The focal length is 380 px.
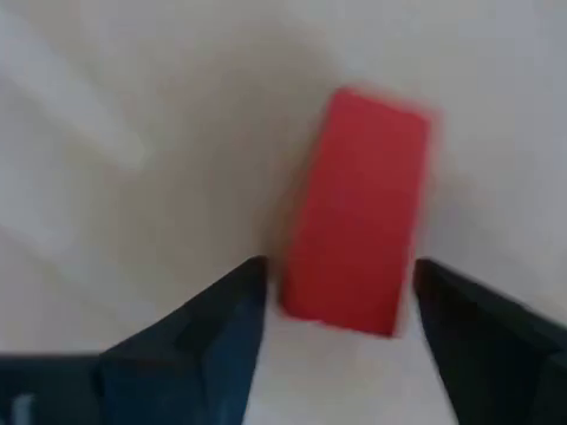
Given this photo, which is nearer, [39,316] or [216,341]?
[216,341]

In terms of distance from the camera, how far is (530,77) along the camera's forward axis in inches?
3.85

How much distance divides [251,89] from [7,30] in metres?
0.057

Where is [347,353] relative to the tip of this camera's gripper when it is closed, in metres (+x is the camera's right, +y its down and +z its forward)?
(0.003, 0.027, 0.011)

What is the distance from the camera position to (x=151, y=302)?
11.2cm

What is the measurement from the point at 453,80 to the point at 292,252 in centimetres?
6.2

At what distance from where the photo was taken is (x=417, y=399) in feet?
0.413

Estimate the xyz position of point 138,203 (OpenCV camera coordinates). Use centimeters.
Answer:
(-3.8, -0.2, 10.4)

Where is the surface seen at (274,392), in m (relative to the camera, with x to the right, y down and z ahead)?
(-0.003, 0.058, 0.122)

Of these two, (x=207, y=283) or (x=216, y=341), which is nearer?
(x=216, y=341)

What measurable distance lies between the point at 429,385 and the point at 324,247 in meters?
0.070

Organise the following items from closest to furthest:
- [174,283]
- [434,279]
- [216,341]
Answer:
[216,341] < [434,279] < [174,283]

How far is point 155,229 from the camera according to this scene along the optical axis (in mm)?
106

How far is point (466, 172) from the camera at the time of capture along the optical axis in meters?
0.104

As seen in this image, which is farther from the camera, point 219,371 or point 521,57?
point 521,57

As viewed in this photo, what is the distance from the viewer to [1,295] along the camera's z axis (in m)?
0.110

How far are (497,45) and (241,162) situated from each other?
74mm

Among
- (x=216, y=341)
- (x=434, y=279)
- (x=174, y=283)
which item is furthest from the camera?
(x=174, y=283)

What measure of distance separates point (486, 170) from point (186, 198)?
0.275 feet

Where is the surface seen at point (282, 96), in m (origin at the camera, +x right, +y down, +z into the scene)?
(0.000, -0.030, 0.097)

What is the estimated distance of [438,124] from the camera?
10.0cm

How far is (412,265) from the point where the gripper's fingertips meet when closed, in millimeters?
22

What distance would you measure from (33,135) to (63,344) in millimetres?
60

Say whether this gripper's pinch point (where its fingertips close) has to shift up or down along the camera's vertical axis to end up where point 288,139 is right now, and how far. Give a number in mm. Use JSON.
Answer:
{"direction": "up", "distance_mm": 37}

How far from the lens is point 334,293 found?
0.302 feet

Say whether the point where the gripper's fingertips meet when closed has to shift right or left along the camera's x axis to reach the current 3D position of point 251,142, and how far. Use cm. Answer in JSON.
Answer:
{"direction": "left", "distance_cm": 2.5}

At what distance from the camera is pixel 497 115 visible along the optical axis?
0.100 metres
